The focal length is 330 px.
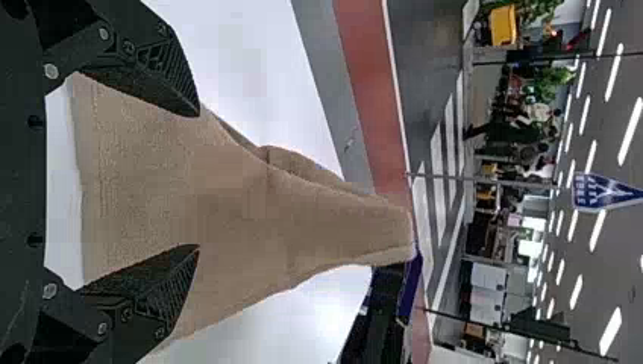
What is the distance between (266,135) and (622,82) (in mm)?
8279

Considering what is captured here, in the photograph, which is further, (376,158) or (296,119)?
(376,158)

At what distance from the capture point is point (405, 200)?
152.62 inches

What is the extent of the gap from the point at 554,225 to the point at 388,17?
6908mm

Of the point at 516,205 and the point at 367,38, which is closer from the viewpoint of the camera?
the point at 367,38

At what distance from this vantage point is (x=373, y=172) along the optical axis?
2953 millimetres

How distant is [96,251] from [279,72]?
32.8cm

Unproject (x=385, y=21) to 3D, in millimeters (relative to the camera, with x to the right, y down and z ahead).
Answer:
(562, -1388, 2858)

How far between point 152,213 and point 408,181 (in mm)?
3778

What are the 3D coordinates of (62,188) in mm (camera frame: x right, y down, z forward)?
(-220, 7, 277)

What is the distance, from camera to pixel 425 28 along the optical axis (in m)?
3.919

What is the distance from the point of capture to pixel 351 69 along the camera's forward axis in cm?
239.7

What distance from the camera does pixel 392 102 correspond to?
10.419 ft

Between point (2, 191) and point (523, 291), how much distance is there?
9.405 meters

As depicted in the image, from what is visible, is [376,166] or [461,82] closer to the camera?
[376,166]

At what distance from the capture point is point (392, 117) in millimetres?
3216

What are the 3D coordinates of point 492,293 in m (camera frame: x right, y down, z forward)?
(4.146, 2.750, 7.934)

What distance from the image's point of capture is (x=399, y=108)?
3390 mm

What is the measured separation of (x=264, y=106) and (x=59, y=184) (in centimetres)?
26.4

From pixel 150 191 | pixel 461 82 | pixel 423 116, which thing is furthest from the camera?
pixel 461 82

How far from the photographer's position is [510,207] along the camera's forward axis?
7694mm

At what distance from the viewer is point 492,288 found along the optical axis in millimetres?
7920

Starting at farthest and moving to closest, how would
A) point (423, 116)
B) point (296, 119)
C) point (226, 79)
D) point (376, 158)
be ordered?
point (423, 116)
point (376, 158)
point (296, 119)
point (226, 79)
